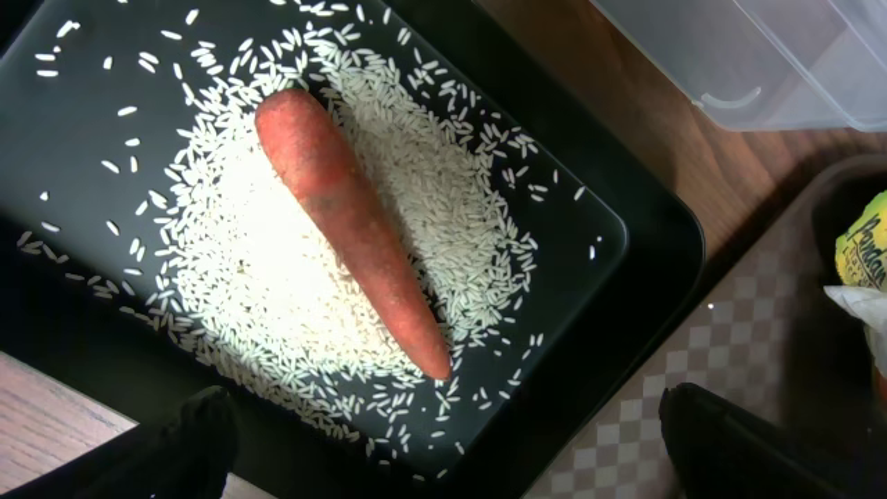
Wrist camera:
Q: I need the image direction: is the carrot up or down from the black tray seen at x=69, y=337 in this shot?
a: up
b: down
A: a
Q: Going by the image alone, is the black tray seen at x=69, y=337 on the right or the left of the carrot?
a: left
b: right
A: a
Q: if the fingers only open to 1 cm, is the carrot too wide for them?
a: No
b: Yes
A: b
